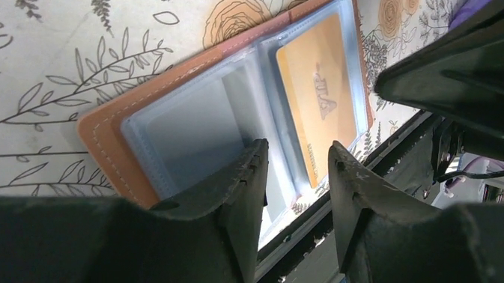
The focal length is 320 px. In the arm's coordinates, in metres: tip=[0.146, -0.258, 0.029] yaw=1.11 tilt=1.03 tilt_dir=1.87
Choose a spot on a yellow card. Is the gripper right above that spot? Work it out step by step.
Yellow card: pixel (311, 58)
Where the gripper would land: (274, 140)
Gap right in the picture ≈ 0.023 m
Gap up in the picture ≈ 0.038 m
Picture right, in the arm's axes = (cos(yaw), sin(yaw)) = (cos(1.11), sin(1.11)) = (0.445, 0.896)
Picture up, in the arm's axes = (-sin(yaw), cos(yaw)) = (-0.896, 0.445)
Move = gap right × picture right + gap up × picture up = 0.023 × (0.445, 0.896) + 0.038 × (-0.896, 0.445) = (-0.024, 0.038) m
Target = tip + move = (0.146, -0.258) + (-0.024, 0.038) = (0.122, -0.220) m
Distance to move = √((-0.024)² + 0.038²) = 0.045 m
Lined up (within 0.02 m)? 0.045 ≥ 0.02, so no
